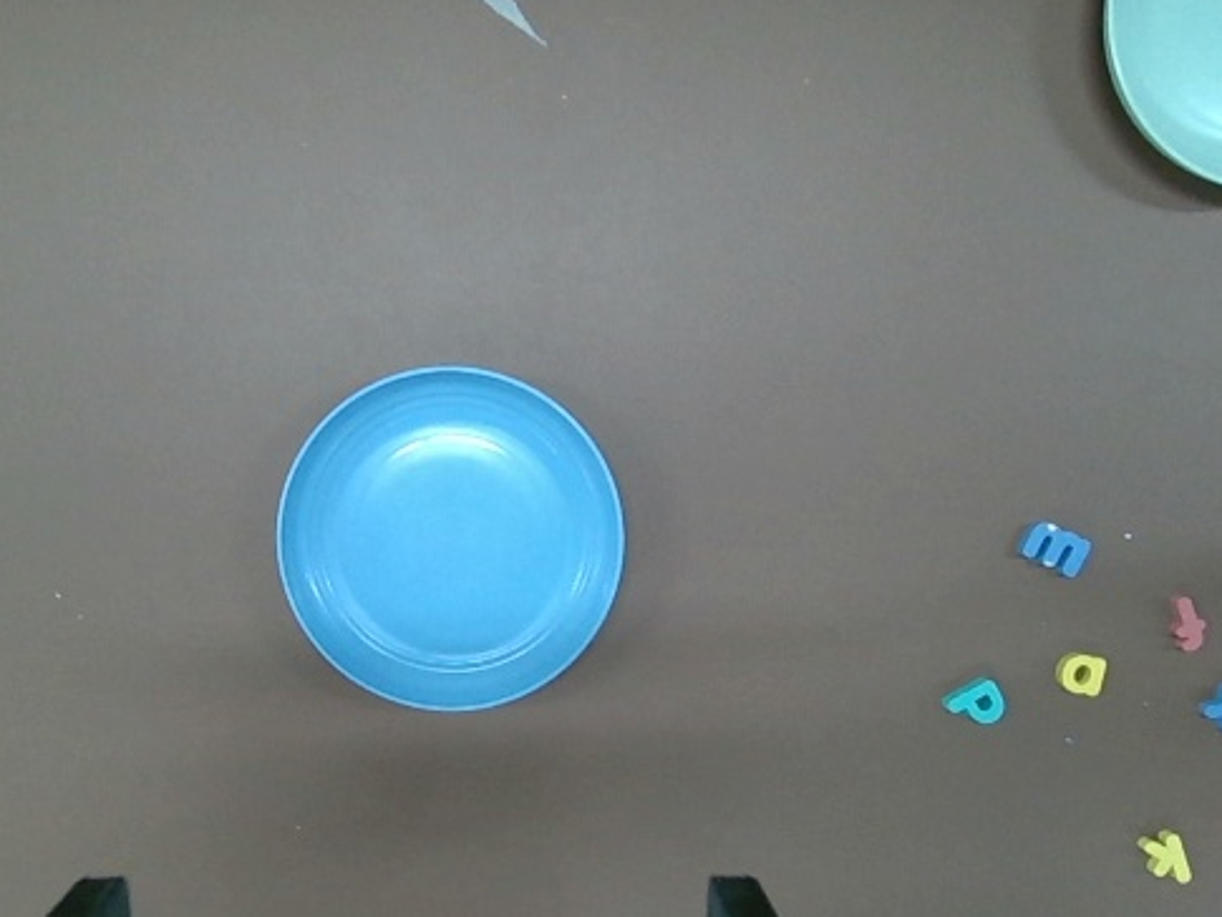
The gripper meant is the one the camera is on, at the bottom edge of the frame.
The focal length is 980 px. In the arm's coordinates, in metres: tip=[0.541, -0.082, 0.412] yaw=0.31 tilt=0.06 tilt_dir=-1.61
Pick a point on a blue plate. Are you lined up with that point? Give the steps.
Blue plate: pixel (452, 507)
Where the gripper would land: (480, 535)
Error right in the picture ~ -0.016 m
Error up in the picture ~ 0.018 m
Picture right, in the arm's axes = (cos(yaw), sin(yaw)) = (cos(0.31), sin(0.31)) = (0.952, 0.305)
Picture up, in the arm's axes = (-sin(yaw), cos(yaw)) = (-0.305, 0.952)
Move = error right * picture right + error up * picture up = -0.016 * (0.952, 0.305) + 0.018 * (-0.305, 0.952) = (-0.021, 0.012) m
New position = tip + move = (0.541, -0.082) + (-0.021, 0.012) = (0.520, -0.070) m
Length of the move = sqrt((-0.021)**2 + 0.012**2) = 0.024 m
Lined up (within 0.02 m)? 0.024 >= 0.02, so no
